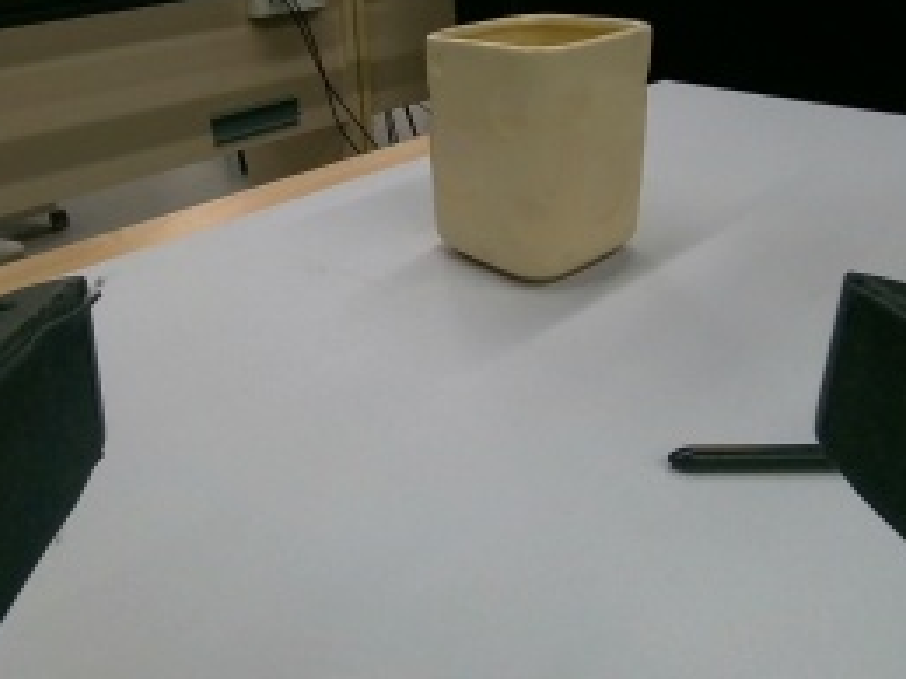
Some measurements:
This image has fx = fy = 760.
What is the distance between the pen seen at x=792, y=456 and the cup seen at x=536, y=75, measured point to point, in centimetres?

Best guess: 16.6 cm.

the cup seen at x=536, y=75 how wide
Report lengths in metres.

Maybe 0.096 m.

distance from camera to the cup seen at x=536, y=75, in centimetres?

The cup seen at x=536, y=75 sits about 30.6 cm away.

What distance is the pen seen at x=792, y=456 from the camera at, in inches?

About 9.1 in from the camera.

